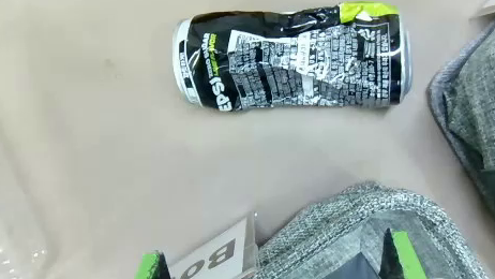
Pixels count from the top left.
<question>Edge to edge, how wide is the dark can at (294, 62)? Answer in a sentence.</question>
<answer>A gripper closing on the dark can at (294, 62) needs an opening of about 5.6 cm.</answer>
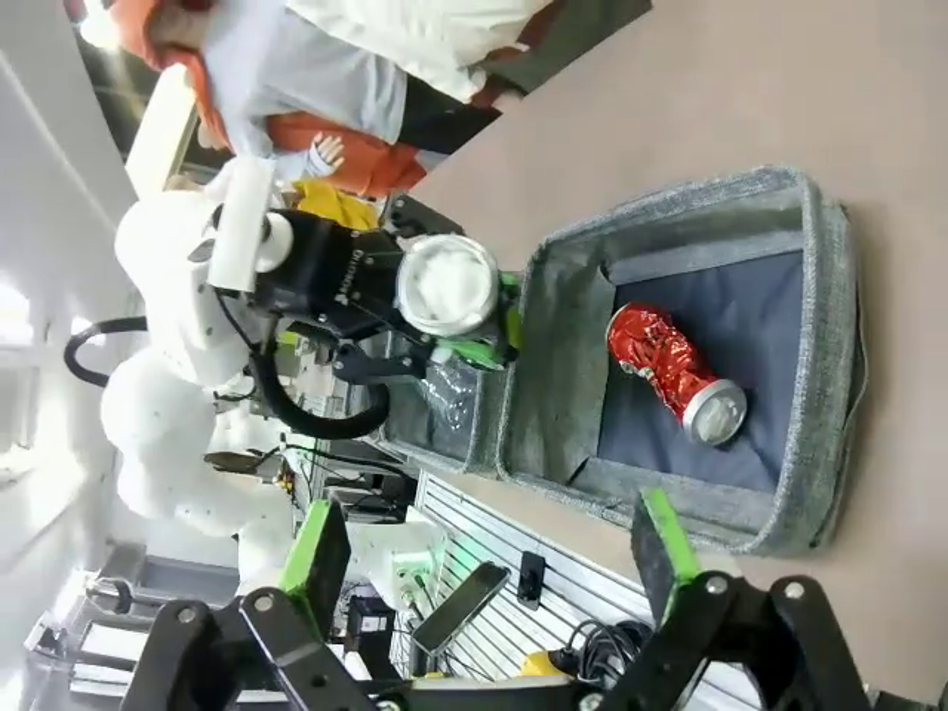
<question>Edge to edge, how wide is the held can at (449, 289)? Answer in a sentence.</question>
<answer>A gripper closing on the held can at (449, 289) needs an opening of about 5.6 cm.</answer>
